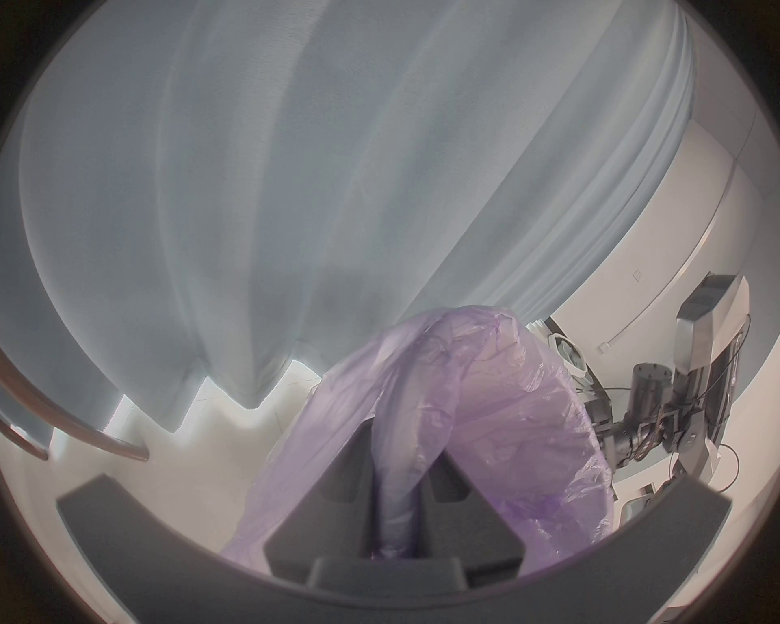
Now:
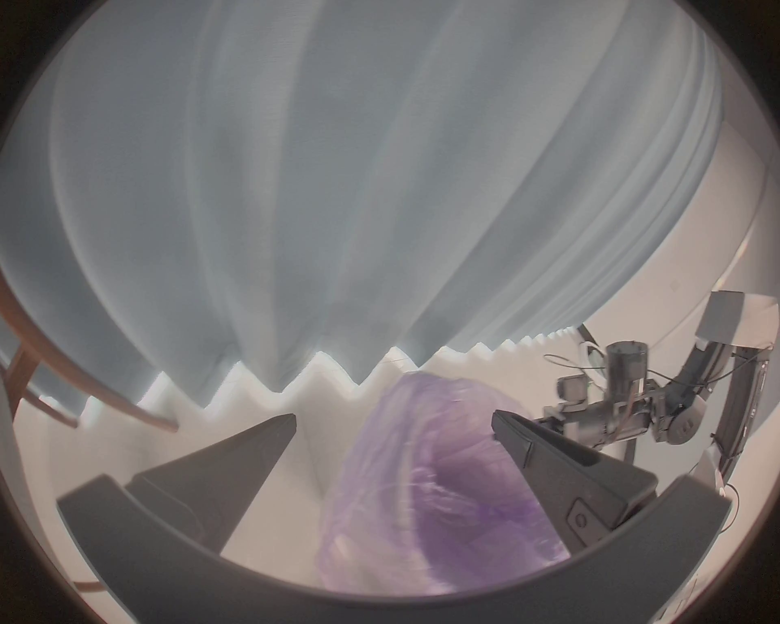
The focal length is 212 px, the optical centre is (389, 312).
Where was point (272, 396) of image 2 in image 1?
[247, 413]
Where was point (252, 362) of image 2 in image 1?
[222, 375]
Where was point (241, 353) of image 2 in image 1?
[211, 367]
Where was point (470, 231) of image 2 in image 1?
[459, 222]
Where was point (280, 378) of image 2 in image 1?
[256, 391]
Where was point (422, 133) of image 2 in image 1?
[410, 123]
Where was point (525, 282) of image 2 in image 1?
[499, 278]
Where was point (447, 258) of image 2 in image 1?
[434, 250]
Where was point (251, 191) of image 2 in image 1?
[233, 162]
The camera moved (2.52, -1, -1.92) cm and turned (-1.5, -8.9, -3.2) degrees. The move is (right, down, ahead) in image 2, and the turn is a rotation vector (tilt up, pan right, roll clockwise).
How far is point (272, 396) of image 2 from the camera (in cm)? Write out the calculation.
Match in image 1: (247, 413)
Lens distortion: too large to triangulate
Depth ≈ 45.6 cm
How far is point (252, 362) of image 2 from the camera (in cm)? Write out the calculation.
Match in image 1: (222, 375)
Lens distortion: too large to triangulate
Depth ≈ 35.6 cm
